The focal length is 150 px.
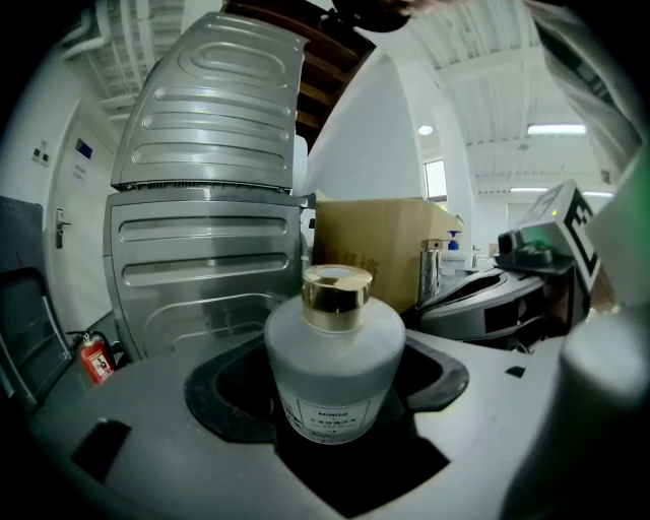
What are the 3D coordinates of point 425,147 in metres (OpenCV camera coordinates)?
(3.264, -3.687, 3.939)

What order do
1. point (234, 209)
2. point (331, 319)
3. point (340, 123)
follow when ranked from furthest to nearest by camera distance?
point (340, 123) > point (234, 209) > point (331, 319)

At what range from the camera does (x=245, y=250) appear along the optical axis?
0.33 metres

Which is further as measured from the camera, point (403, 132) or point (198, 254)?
point (403, 132)

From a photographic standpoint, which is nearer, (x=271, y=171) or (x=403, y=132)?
(x=271, y=171)

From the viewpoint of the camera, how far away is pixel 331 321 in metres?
0.06

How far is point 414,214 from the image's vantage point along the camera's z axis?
0.36 metres

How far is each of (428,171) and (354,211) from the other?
719.9cm

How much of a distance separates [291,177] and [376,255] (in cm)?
33.2

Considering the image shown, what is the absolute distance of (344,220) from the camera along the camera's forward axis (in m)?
0.54

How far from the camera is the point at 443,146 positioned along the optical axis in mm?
1184

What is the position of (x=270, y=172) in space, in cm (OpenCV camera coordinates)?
(-14.4, -22.0, 34.9)

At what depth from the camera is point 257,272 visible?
1.171ft

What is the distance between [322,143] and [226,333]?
1.92 metres

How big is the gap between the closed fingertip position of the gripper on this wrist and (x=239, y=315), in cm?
32.9

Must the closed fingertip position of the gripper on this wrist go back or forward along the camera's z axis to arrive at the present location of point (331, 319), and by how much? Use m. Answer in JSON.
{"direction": "back", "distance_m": 0.046}

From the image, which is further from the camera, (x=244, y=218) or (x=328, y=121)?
(x=328, y=121)

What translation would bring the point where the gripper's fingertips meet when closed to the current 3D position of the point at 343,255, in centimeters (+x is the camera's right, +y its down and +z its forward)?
(5.2, -6.3, 44.0)

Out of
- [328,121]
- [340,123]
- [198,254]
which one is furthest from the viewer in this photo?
[328,121]

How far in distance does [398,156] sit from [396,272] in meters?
0.92

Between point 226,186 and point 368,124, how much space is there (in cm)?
133.1

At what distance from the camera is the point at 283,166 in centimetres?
36.7

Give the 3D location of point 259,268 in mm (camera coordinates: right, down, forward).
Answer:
(-167, 26, 360)

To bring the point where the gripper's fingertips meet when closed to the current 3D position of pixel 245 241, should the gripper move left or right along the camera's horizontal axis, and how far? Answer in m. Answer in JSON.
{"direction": "left", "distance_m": 0.200}

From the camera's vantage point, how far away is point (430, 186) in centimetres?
535.1

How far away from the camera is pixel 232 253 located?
31.8 cm

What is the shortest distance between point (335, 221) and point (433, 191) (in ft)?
22.73
